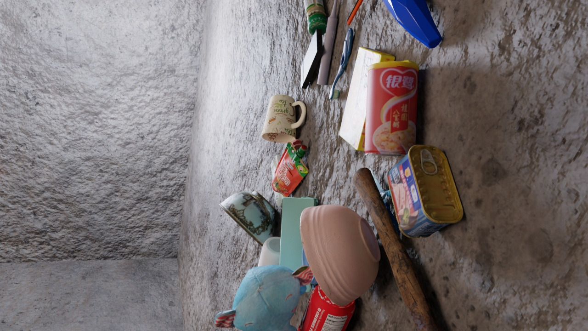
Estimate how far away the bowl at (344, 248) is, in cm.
61.6
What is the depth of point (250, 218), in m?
1.051
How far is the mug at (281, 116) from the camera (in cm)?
97.5
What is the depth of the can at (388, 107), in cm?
56.4
